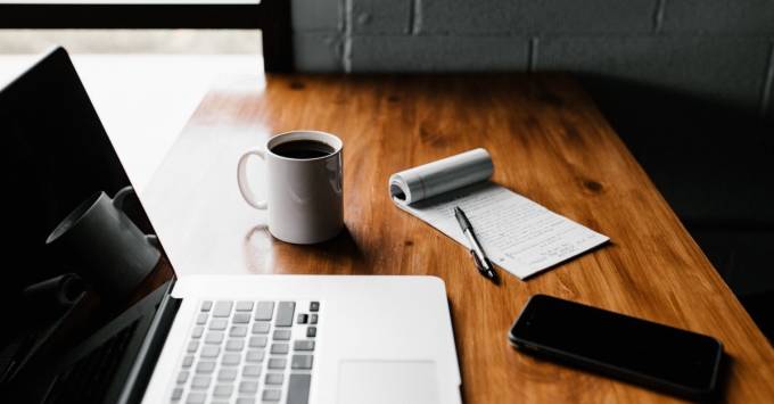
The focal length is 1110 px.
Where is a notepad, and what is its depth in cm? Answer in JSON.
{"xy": [490, 214], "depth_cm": 105.0}
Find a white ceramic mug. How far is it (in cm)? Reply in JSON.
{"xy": [299, 189], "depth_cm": 96.6}
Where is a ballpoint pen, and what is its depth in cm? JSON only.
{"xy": [475, 247], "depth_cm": 98.7}
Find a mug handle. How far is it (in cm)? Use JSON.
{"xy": [244, 179], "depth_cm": 101.6}
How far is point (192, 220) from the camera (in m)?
1.03
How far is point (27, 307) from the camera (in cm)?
75.4
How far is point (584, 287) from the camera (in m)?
0.94
